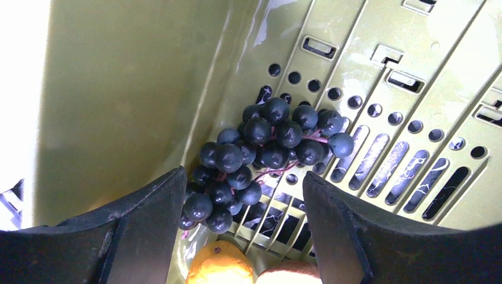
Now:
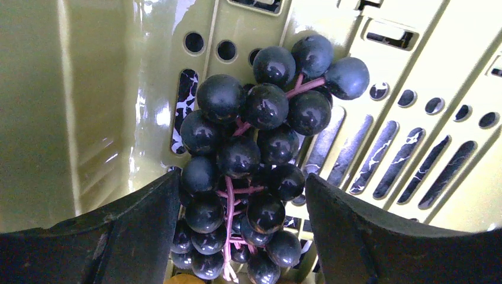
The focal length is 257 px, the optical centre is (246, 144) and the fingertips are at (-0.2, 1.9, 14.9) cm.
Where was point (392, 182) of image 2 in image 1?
[401, 192]
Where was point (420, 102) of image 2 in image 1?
[424, 130]
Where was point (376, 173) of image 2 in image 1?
[388, 182]
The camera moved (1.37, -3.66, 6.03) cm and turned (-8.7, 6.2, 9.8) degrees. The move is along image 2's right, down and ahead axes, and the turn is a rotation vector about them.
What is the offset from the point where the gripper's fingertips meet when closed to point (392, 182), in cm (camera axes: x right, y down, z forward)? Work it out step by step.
Match in image 1: (401, 192)
Lens distortion: small
With the camera's turn undone = (401, 192) rotated by (8.7, -6.2, -9.8) degrees = (366, 128)
Shift in y = 128 - 182 = -54 px
Pixels from centre = 128 - 144 = -16 px
Depth = (focal length × move down - pixels from centre × move ahead) / shift = (257 × (-3.66) - (-16) × 6.03) / (-54) = (-940.62 - (-96.48)) / (-54) = -844.14 / (-54) = 15.6 cm
Right of the camera = (x - centre x) × depth / focal length = (392 - 246) × 15.6 / 257 = 8.9 cm
Down from the camera = (y - centre y) × depth / focal length = (182 - 144) × 15.6 / 257 = 2.3 cm
Offset = (right, down, depth) - fingertips = (8.9, 2.3, 15.6) - (-0.2, 1.9, 14.9) = (9.1, 0.4, 0.7) cm
If I closed now, would that point be between the fingertips? no
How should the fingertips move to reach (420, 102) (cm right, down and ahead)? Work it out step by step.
Match in image 1: (424, 130)
Lens distortion: small
With the camera's turn undone = (424, 130) rotated by (8.7, -6.2, -9.8) degrees = (382, 66)
Shift in x = 382 - 420 = -38 px
Pixels from centre = 382 - 246 = 136 px
Depth = (focal length × move right - pixels from centre × move ahead) / shift = (257 × 1.37 - 136 × 6.03) / (-38) = (352.09 - 820.08) / (-38) = -467.99 / (-38) = 12.3 cm
Right of the camera = (x - centre x) × depth / focal length = (420 - 246) × 12.3 / 257 = 8.3 cm
Down from the camera = (y - centre y) × depth / focal length = (102 - 144) × 12.3 / 257 = -2.0 cm
Offset = (right, down, depth) - fingertips = (8.3, -2.0, 12.3) - (-0.2, 1.9, 14.9) = (8.5, -3.9, -2.6) cm
If I closed now, would that point be between the fingertips? no
